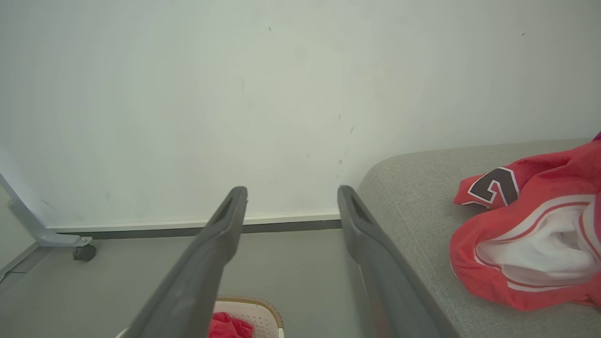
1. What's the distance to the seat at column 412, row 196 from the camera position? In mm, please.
The depth is 358 millimetres.
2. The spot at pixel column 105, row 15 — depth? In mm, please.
That's 460 millimetres.
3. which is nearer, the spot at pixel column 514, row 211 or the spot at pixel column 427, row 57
The spot at pixel column 514, row 211, it seems.
